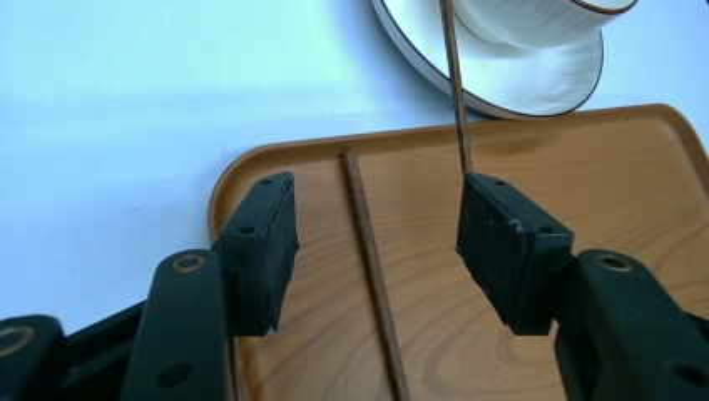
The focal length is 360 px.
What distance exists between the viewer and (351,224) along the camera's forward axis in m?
0.176

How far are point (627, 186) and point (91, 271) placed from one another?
1.075ft

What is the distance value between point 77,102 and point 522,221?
0.171 metres

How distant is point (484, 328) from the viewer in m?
0.187

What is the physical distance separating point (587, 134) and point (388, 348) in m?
0.216

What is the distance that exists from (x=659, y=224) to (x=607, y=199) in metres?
0.054

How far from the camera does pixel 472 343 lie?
182mm

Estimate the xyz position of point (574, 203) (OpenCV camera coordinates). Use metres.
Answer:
(0.145, 0.001, 0.238)

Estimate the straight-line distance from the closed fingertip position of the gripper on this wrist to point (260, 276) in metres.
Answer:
0.047

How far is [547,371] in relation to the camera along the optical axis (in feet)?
0.638

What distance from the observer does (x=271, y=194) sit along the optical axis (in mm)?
95

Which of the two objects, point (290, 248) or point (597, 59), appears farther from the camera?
point (597, 59)

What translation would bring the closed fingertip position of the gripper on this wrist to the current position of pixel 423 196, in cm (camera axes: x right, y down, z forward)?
(2.7, -0.4, 8.4)

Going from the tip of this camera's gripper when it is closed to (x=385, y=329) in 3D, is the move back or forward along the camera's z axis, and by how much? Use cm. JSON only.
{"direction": "forward", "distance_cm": 5.5}

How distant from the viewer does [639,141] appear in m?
0.286

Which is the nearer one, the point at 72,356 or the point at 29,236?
the point at 72,356

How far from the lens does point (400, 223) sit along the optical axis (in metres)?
0.185

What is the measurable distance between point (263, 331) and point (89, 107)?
0.426 feet

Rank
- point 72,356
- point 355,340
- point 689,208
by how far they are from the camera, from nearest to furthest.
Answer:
1. point 72,356
2. point 355,340
3. point 689,208

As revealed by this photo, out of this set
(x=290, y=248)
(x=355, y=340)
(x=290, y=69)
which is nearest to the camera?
(x=290, y=248)

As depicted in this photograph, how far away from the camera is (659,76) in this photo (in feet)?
1.083

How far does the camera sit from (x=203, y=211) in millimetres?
156

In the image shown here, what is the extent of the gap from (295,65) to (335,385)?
15.6 centimetres

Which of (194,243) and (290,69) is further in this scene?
(290,69)

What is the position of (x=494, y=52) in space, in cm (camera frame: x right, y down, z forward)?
(9.3, -9.9, 24.2)

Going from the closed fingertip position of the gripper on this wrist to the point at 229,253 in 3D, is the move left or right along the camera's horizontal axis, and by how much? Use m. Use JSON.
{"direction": "left", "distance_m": 0.036}

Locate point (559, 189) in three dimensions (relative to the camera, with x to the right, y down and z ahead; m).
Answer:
(0.133, -0.007, 0.236)
